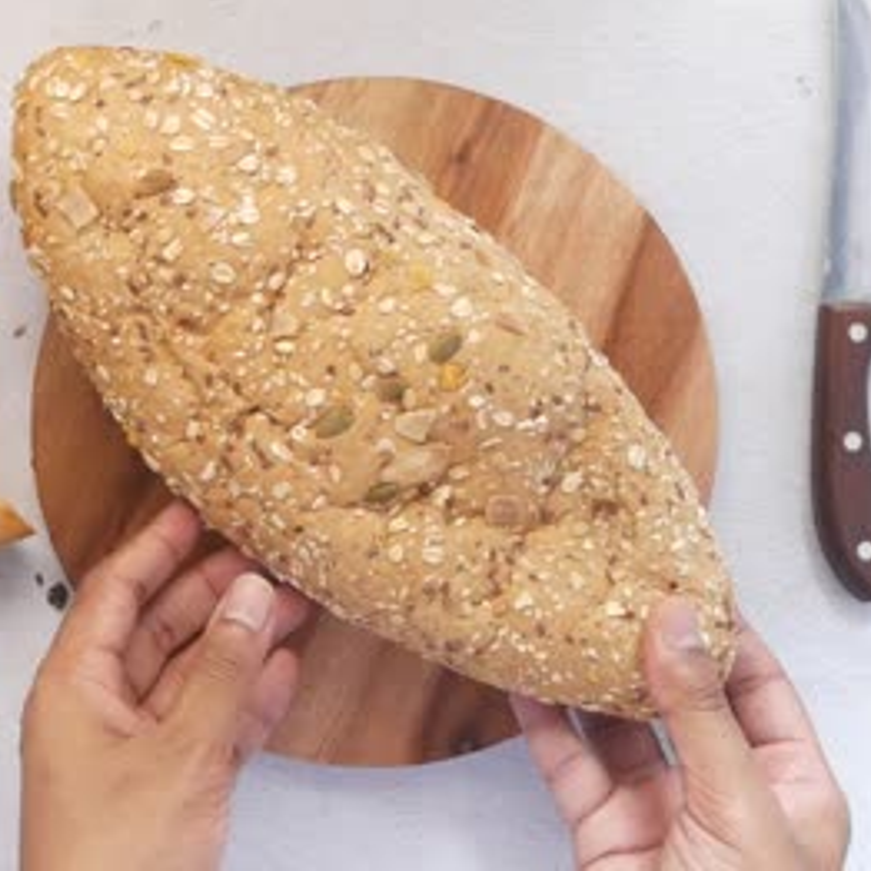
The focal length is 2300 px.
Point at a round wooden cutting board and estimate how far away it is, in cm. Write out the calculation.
Pixel: (560, 254)
Opposite edges: (274, 746), (606, 174)
Size in the image = √((606 − 274)² + (746 − 174)²) = 661 px
True size ≈ 23.0 cm
Distance = focal length × true size ÷ size in the image = 2300 × 23.0 ÷ 661 = 80.0 cm
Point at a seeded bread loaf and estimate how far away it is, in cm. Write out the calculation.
Pixel: (354, 377)
Opposite edges: (21, 84), (726, 663)
Size in the image = √((726 − 21)² + (663 − 84)²) = 912 px
True size ≈ 28.7 cm
Distance = focal length × true size ÷ size in the image = 2300 × 28.7 ÷ 912 = 72.4 cm
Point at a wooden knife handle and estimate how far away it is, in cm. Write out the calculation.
Pixel: (849, 450)
Opposite edges: (842, 304), (859, 596)
Size in the image = √((859 − 842)² + (596 − 304)²) = 292 px
True size ≈ 10.5 cm
Distance = focal length × true size ÷ size in the image = 2300 × 10.5 ÷ 292 = 82.7 cm
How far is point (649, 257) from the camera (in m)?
0.80
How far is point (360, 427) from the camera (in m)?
0.71
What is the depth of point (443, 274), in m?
0.72
